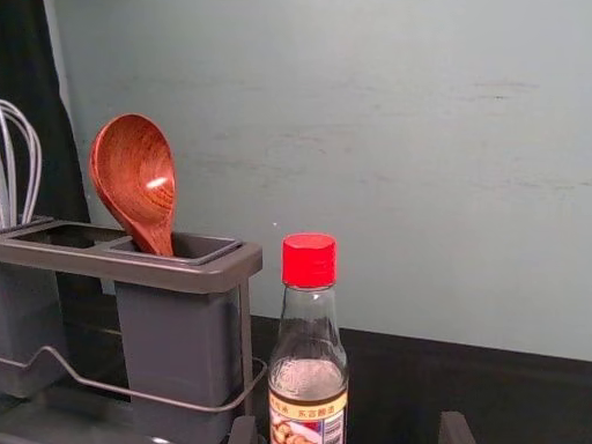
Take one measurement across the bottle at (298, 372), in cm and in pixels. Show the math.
True size: about 4.4 cm
Endpoints: (269, 372), (348, 372)
Apparent size = 348 - 269 = 79 px
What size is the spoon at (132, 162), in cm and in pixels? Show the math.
True size: about 7.1 cm
Endpoints: (132, 115), (132, 237)
Apparent size = 237 - 115 = 122 px
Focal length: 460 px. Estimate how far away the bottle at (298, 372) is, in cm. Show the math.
Distance = focal length * true size / apparent size = 460 * 4.4 / 79 = 25.6 cm
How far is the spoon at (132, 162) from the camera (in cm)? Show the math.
Distance = focal length * true size / apparent size = 460 * 7.1 / 122 = 26.8 cm
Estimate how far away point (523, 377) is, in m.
0.427
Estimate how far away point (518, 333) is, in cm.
77.9
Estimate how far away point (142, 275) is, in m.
0.230
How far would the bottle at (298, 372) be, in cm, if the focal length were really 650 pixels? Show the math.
Distance = focal length * true size / apparent size = 650 * 4.4 / 79 = 36.2 cm
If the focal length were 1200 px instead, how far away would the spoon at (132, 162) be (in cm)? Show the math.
Distance = focal length * true size / apparent size = 1200 * 7.1 / 122 = 69.8 cm
